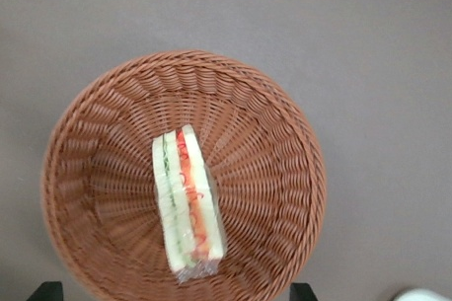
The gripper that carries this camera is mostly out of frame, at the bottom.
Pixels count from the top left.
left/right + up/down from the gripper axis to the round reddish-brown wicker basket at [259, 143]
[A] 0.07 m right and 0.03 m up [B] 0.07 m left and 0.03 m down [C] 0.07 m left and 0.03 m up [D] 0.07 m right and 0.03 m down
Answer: [A]
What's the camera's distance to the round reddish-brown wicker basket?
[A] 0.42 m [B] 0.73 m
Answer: [A]
